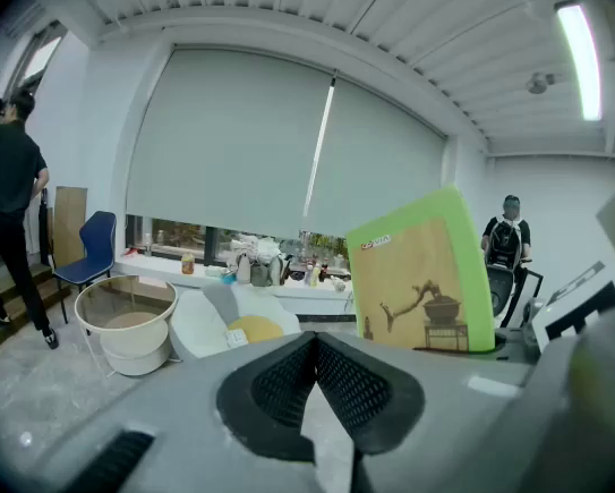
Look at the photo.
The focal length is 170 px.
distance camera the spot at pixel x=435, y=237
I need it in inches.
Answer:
It's roughly 6 inches from the lens.
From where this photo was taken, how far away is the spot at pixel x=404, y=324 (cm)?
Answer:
Somewhere near 17 centimetres.
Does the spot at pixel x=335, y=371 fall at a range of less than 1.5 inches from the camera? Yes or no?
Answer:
no
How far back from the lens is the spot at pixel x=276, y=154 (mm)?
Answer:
Roughly 1425 millimetres.
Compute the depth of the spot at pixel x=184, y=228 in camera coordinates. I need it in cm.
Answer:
About 163 centimetres from the camera.
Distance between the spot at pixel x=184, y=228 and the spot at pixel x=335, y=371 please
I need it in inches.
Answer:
82 inches or so.
